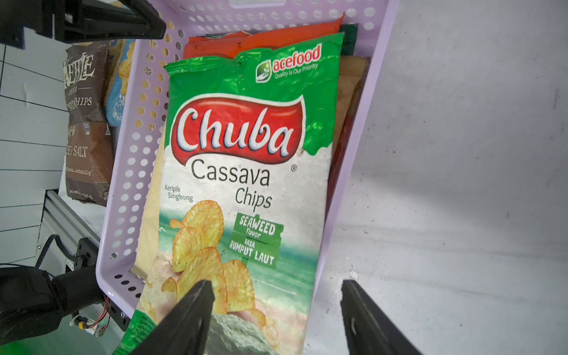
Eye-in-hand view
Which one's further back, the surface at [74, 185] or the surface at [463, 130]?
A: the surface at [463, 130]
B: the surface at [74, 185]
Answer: B
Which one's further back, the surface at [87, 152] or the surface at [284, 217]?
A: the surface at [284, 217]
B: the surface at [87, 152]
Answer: B
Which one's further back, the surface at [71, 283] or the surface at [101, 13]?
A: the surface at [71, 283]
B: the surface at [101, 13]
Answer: A
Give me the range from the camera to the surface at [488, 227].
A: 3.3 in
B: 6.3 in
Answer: B
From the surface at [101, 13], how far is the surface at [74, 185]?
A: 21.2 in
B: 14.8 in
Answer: B
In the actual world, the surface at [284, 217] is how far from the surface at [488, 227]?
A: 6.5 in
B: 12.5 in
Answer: A
